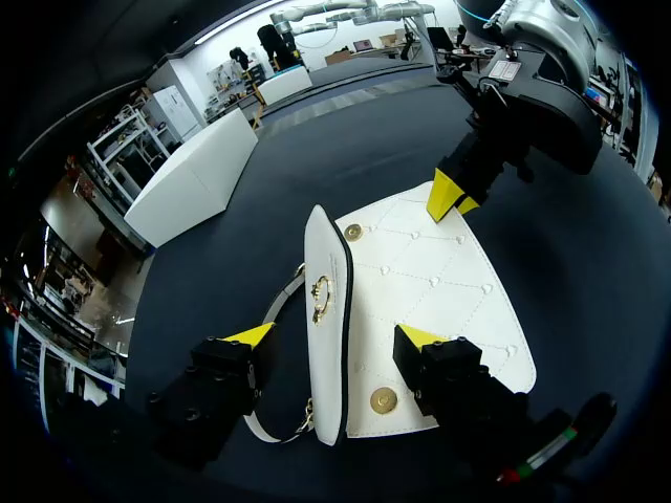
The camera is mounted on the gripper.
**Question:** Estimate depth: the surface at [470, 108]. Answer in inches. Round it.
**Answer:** ~16 in

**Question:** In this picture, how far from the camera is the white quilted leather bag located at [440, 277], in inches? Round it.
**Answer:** ~6 in

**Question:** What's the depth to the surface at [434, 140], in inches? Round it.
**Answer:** ~14 in

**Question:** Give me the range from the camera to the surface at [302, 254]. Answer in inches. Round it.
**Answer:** ~11 in

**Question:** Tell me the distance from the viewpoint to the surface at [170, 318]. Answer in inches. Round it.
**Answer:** ~12 in

